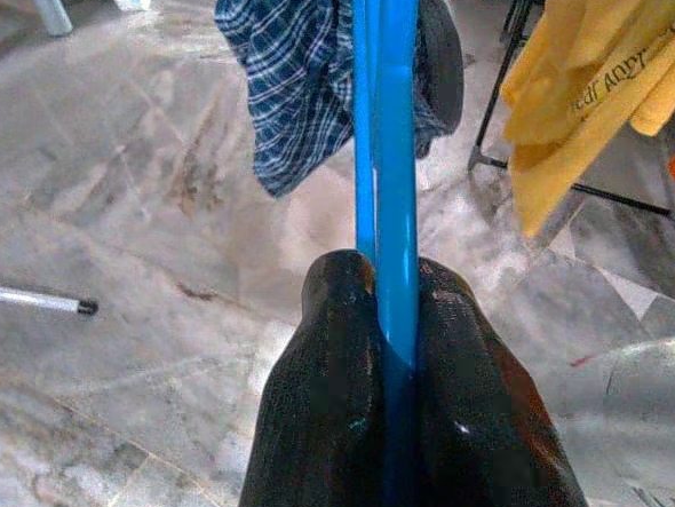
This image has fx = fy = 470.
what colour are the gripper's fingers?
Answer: black
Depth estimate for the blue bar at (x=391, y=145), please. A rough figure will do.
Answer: 3in
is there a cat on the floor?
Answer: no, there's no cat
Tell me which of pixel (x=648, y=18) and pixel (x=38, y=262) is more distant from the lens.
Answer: Pixel (x=38, y=262)
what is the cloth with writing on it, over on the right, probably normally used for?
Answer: it looks like a piece of clothing, so it's for wearing.
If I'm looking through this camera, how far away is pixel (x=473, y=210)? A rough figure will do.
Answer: 45in
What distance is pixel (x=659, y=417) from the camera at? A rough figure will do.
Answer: 10in
